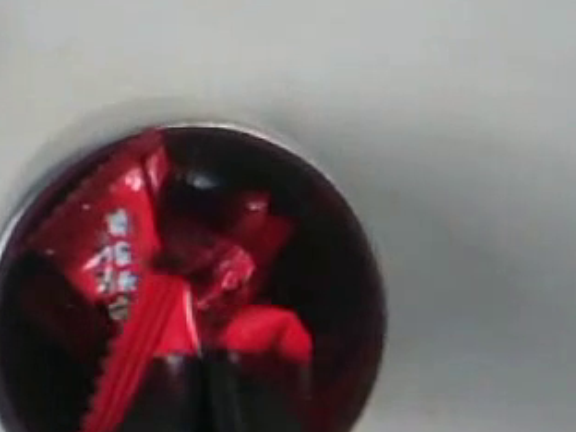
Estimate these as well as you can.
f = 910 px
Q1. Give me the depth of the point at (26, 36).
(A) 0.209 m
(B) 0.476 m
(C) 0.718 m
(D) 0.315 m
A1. A

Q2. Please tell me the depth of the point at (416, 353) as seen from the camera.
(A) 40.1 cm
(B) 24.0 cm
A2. B

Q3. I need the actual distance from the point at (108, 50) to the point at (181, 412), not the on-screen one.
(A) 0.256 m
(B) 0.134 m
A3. B

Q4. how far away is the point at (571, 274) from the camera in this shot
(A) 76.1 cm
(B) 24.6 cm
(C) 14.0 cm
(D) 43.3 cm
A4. B

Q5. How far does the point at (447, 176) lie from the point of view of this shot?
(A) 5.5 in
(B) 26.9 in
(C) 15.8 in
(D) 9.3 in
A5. D

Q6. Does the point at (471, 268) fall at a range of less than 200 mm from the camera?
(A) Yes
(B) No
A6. B

